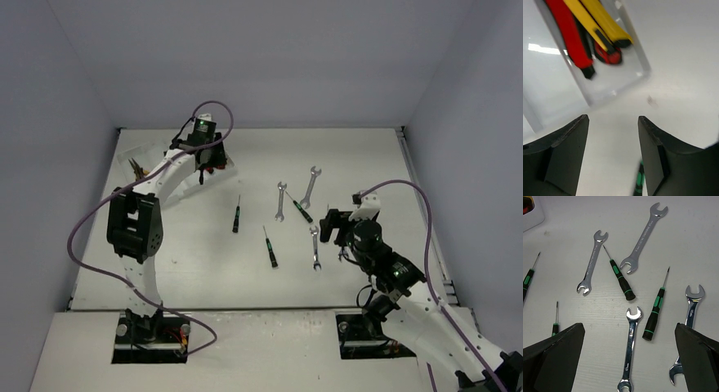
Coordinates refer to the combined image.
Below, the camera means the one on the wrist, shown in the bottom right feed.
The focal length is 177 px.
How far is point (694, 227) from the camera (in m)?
0.35
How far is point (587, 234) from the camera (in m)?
0.40
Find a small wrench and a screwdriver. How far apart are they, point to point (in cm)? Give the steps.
Small wrench: pixel (630, 350), depth ≈ 29.6 cm
Screwdriver: pixel (655, 308), depth ≈ 30.3 cm
Offset in the image plane ≈ 8.4 cm
Depth offset = 30.3 − 29.6 = 0.7 cm
Straight-line distance = √(offset in the image plane² + depth offset²) = √(8.4² + 0.7²) = 8.4 cm
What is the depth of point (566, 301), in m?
0.35
